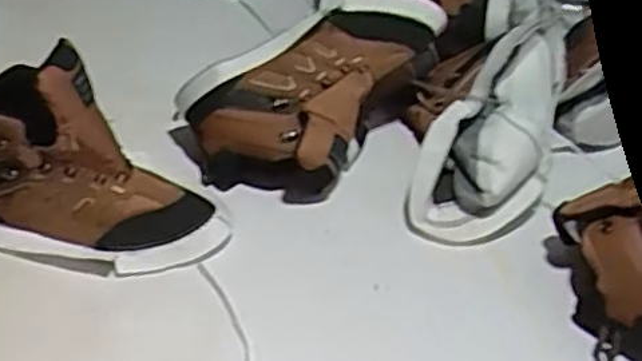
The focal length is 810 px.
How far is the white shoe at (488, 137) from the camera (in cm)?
86.6
